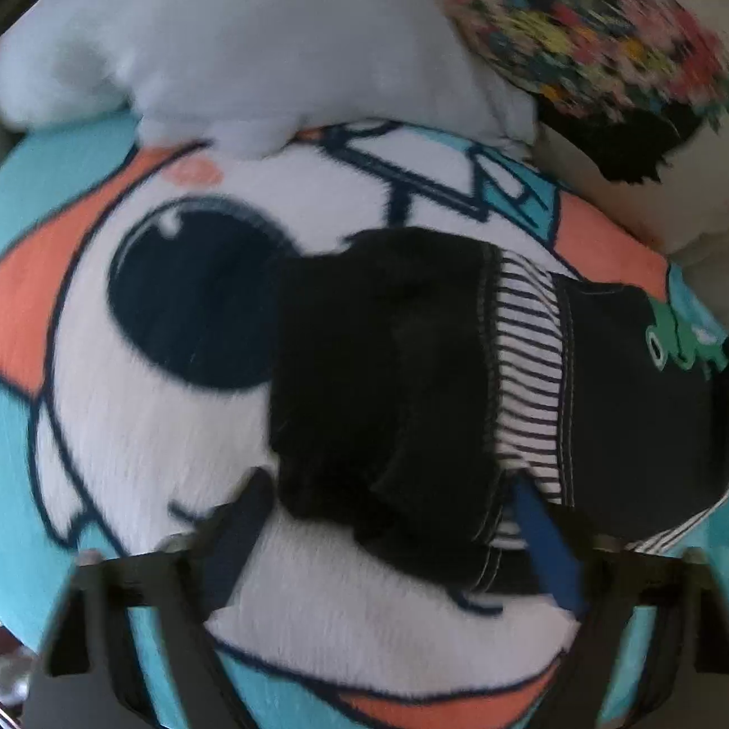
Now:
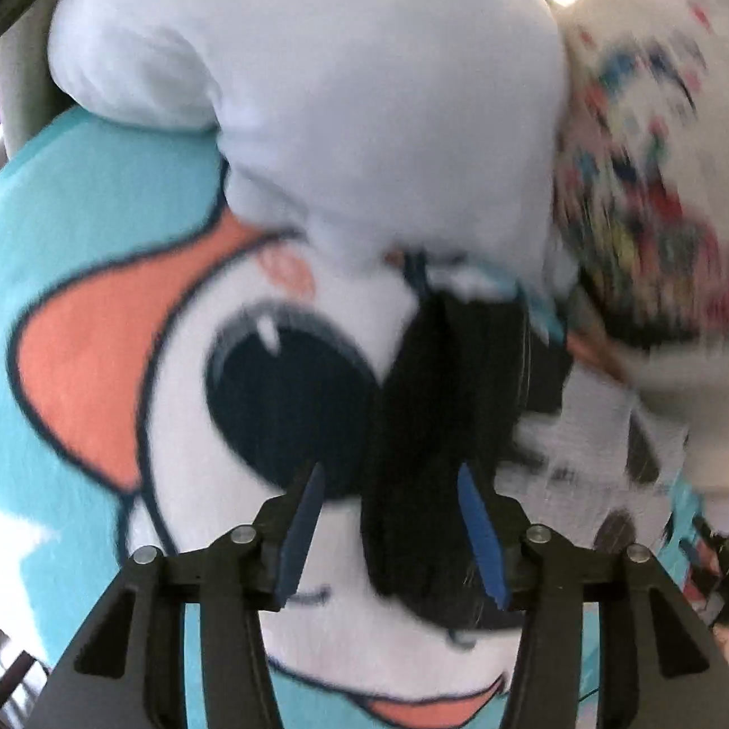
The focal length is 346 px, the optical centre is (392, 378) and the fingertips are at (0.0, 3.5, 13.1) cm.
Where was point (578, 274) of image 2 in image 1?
[535, 107]
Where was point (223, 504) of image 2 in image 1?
[113, 397]
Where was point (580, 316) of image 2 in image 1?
[564, 161]
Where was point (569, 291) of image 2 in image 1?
[535, 132]
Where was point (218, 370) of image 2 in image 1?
[119, 264]
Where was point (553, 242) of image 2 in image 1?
[489, 81]
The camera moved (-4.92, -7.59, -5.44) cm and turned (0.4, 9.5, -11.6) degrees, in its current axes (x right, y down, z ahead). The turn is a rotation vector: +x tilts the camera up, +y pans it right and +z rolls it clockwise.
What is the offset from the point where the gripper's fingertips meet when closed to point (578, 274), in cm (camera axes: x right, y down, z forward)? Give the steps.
In image 1: (535, 107)
Lens distortion: too large to triangulate
Depth ≈ 22.2 cm
Right of the camera ≈ 13.9 cm
Down from the camera ≈ -7.7 cm
From the fingertips = (right, down, depth) - fingertips = (13.9, -7.7, 22.2) - (0.0, 3.5, 13.1) = (13.9, -11.2, 9.1) cm
Between the fingers? no
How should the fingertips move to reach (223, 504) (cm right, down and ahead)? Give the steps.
In image 1: (113, 397)
Lens distortion: too large to triangulate
Depth ≈ 13.9 cm
Right of the camera ≈ -7.8 cm
Down from the camera ≈ 5.9 cm
From the fingertips = (right, down, depth) - fingertips = (-7.8, 5.9, 13.9) - (0.0, 3.5, 13.1) = (-7.8, 2.4, 0.8) cm
Between the fingers? no
